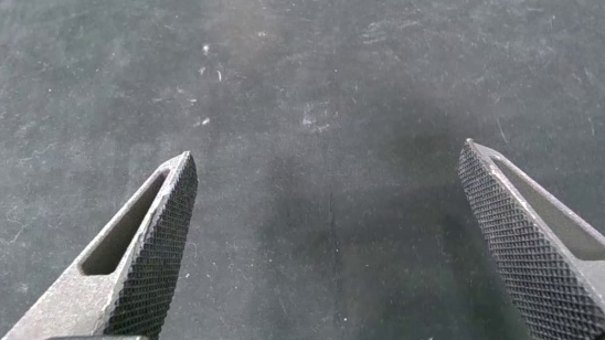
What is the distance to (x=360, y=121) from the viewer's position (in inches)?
8.63

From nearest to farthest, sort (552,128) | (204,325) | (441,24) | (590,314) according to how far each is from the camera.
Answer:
(590,314)
(204,325)
(552,128)
(441,24)

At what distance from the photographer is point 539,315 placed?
0.274 ft

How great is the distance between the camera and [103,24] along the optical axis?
0.267 metres

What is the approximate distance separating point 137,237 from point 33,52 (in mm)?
262

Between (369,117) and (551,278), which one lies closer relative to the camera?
(551,278)

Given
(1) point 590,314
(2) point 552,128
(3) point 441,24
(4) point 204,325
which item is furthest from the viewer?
(3) point 441,24

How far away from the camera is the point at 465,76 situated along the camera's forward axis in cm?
22.8

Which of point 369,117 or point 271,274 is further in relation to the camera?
point 369,117

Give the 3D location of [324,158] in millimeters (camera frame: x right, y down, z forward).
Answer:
(13, -7, 211)

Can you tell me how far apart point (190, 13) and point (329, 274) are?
0.212 metres

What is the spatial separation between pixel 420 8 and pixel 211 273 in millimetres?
224

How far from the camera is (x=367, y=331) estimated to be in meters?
0.174

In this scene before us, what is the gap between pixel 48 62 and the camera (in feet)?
0.840

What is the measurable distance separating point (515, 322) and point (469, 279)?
0.027m

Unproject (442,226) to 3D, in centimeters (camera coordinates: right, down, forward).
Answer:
(7.5, 3.1, 19.2)

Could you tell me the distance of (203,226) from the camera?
199mm

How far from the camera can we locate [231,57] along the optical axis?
0.805 feet

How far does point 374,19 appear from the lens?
0.824 ft

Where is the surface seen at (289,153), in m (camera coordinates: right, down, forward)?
(-0.008, -0.010, 0.213)

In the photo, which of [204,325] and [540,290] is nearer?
[540,290]

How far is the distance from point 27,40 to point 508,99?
344 mm

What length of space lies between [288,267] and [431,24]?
18.9 centimetres
